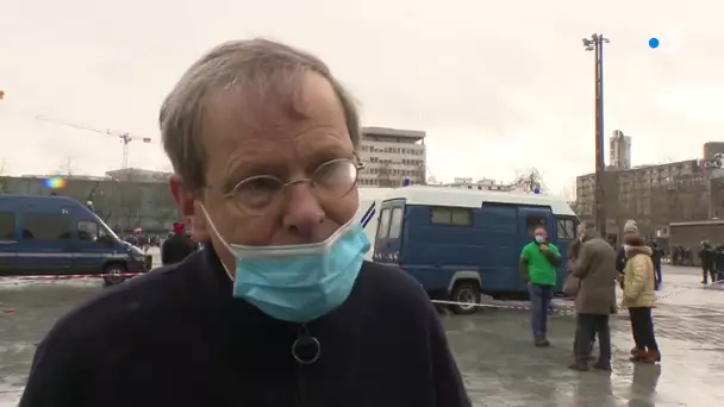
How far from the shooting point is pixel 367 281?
166 cm

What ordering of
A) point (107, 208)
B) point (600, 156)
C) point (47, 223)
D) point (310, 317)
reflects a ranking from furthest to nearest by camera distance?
point (107, 208), point (600, 156), point (47, 223), point (310, 317)

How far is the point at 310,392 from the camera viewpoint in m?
1.42

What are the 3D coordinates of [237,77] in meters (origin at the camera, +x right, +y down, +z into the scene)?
(-0.26, -0.26, 1.43)

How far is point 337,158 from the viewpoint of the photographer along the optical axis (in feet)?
4.88

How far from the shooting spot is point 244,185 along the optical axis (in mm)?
1401

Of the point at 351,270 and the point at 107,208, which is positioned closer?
the point at 351,270

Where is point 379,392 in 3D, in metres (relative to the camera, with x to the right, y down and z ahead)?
(0.04, 0.41, 1.51)

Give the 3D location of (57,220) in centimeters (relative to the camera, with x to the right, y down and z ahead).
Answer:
(-872, 50, 1980)

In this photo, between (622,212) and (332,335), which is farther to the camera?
(622,212)

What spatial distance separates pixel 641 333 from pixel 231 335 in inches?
367

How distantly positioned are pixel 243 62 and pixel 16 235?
67.2ft

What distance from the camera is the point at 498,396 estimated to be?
7402 mm

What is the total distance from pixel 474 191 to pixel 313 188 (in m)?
14.4

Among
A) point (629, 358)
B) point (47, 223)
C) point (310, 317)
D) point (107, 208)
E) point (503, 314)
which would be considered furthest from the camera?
point (107, 208)

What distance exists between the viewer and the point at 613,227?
46312mm

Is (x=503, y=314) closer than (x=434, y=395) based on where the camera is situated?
No

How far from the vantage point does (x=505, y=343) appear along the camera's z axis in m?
11.1

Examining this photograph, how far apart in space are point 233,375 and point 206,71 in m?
0.64

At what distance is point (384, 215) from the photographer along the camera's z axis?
16.1 m

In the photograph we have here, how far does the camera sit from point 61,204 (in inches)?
785

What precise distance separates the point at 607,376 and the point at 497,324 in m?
4.98

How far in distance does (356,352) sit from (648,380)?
788cm
